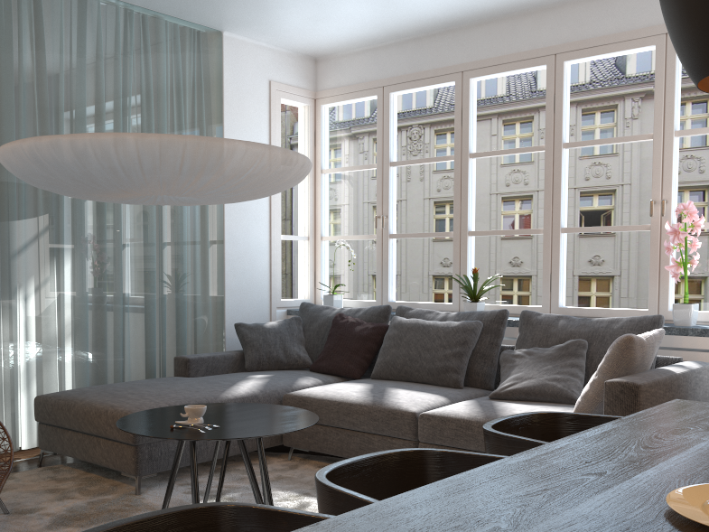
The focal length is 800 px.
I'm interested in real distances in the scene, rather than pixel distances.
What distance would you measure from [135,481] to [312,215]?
307cm

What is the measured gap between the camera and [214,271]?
5.68 meters

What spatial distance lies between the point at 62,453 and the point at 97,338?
90 centimetres

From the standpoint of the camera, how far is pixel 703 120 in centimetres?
5563

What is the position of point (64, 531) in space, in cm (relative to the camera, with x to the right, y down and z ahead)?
(-121, 110, 325)

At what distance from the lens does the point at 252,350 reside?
17.4 ft

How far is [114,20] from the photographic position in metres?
5.10

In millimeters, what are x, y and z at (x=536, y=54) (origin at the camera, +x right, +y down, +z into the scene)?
(1160, -1343, 5223)

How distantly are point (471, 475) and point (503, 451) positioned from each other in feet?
1.62

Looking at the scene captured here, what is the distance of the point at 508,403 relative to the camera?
13.1 feet

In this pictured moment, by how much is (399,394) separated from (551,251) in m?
1.53

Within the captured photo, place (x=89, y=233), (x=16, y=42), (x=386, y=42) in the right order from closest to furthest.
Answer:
(x=16, y=42), (x=89, y=233), (x=386, y=42)

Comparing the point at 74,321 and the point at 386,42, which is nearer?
the point at 74,321

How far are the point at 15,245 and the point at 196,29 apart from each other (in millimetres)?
1993

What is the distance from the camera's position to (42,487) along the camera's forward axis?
13.0ft

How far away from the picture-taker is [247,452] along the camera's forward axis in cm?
323

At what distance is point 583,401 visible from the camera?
141 inches

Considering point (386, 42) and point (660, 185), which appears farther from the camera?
point (386, 42)

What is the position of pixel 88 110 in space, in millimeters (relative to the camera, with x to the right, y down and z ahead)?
(-1617, -940, 4952)

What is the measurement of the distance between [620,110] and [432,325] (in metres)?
58.8

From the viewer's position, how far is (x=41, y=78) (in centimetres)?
472

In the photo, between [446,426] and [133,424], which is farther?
[446,426]

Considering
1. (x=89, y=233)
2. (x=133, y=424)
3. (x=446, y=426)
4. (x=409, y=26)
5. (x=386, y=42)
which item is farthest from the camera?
(x=386, y=42)
